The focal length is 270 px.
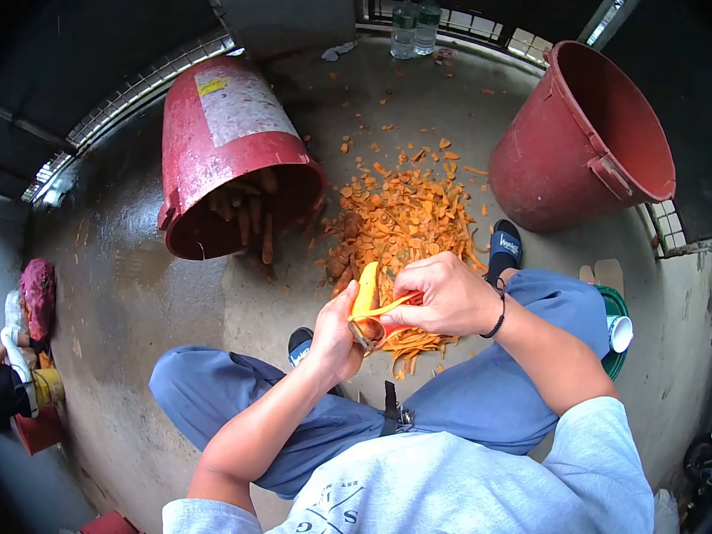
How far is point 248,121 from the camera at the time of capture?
0.521m

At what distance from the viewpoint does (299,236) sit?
0.851 metres

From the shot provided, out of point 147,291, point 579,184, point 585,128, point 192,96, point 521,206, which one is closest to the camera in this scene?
point 585,128

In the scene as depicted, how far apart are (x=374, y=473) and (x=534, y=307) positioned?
33.4 cm

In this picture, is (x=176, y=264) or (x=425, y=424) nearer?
(x=425, y=424)

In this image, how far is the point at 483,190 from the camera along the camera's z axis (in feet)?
2.697

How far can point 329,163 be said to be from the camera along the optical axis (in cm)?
87.9

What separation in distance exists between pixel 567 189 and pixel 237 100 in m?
0.806

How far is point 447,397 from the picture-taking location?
42.3 centimetres

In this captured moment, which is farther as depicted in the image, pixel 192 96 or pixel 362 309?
pixel 192 96

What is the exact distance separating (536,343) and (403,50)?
1162 millimetres

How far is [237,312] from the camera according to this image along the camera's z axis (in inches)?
32.95

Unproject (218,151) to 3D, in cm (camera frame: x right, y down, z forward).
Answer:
(-29.1, -24.3, 48.7)

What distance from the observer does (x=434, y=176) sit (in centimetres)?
83.0

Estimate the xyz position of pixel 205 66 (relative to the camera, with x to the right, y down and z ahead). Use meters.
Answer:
(-0.449, -0.590, 0.550)

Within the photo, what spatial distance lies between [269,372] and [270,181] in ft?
1.899

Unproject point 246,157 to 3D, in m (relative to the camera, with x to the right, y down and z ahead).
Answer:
(-0.221, -0.220, 0.490)

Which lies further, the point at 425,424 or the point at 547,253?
the point at 547,253

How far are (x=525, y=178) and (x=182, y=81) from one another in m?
1.006

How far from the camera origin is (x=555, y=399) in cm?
25.3

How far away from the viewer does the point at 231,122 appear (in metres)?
0.507

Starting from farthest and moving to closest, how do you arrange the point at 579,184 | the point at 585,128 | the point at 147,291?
the point at 147,291
the point at 579,184
the point at 585,128

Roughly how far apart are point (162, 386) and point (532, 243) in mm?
1015
